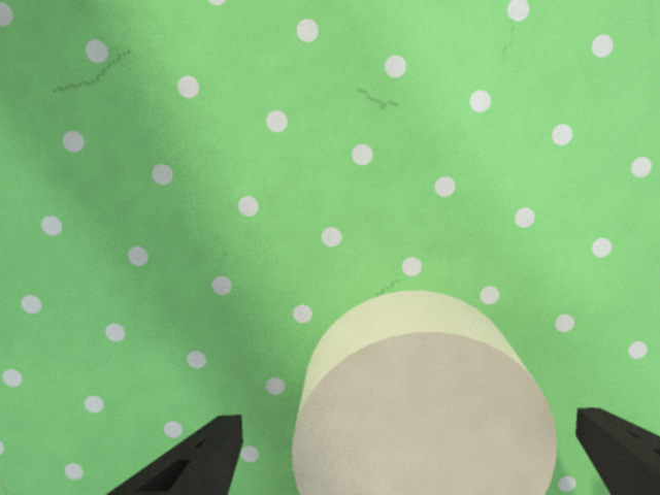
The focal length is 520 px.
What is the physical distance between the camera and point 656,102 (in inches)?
4.02

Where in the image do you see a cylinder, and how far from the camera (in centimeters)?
(421, 405), 9.3 centimeters

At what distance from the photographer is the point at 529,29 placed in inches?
3.96

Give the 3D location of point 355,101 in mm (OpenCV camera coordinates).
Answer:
(5, -30, 106)

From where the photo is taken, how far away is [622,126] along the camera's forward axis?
104mm

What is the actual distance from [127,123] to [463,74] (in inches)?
2.70

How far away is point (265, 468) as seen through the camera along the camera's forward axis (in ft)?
0.41

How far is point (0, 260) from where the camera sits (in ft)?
0.38

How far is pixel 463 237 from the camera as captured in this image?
0.11 meters

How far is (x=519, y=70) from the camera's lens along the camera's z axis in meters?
0.10

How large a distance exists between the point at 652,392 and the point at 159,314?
11.4 cm

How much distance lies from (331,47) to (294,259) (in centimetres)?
4.4

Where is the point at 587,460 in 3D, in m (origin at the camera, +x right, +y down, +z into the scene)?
(0.062, 0.051, 0.121)

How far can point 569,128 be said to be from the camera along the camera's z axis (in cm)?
10.4

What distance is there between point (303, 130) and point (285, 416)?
0.07 metres
